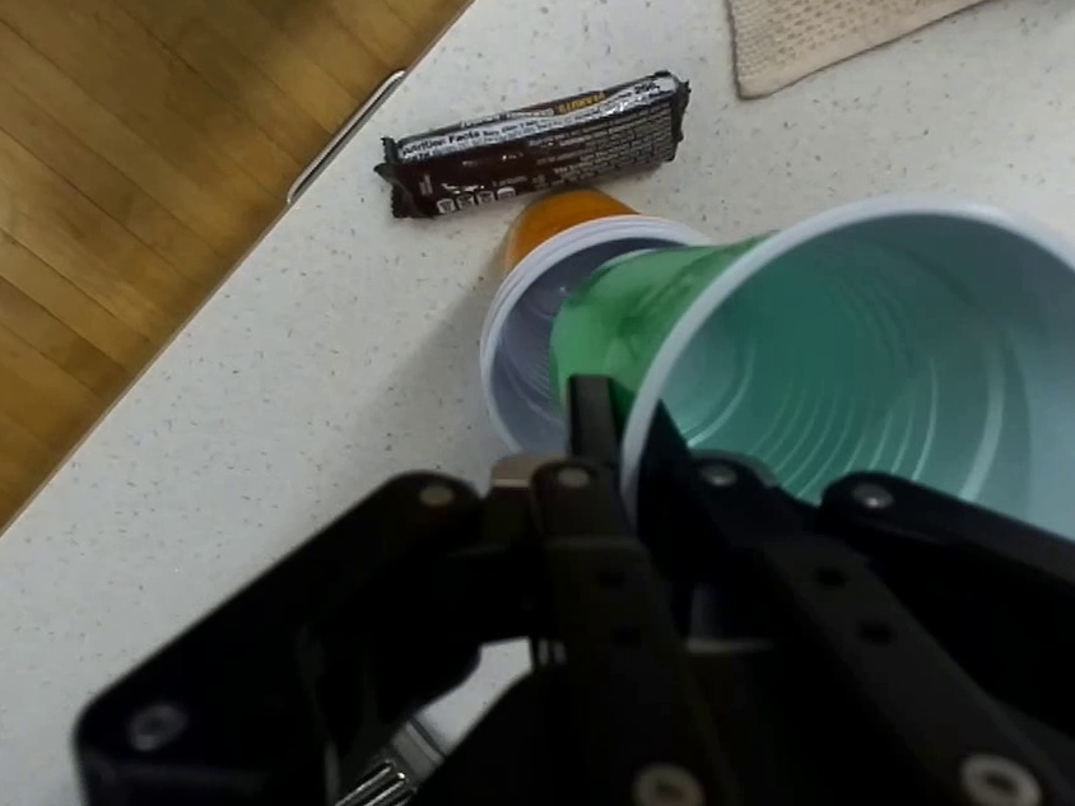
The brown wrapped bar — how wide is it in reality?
Somewhere near 3.4 cm.
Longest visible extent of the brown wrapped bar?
I'd guess 12.2 cm.
